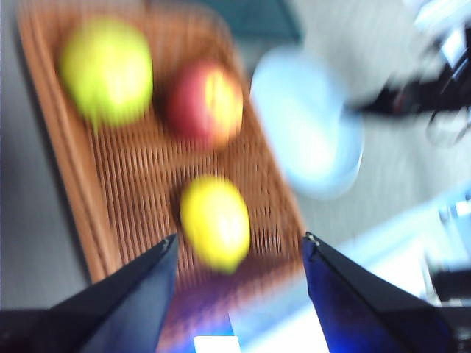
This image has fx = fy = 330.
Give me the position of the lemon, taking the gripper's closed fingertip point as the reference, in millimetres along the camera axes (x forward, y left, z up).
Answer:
(152, 22, -13)
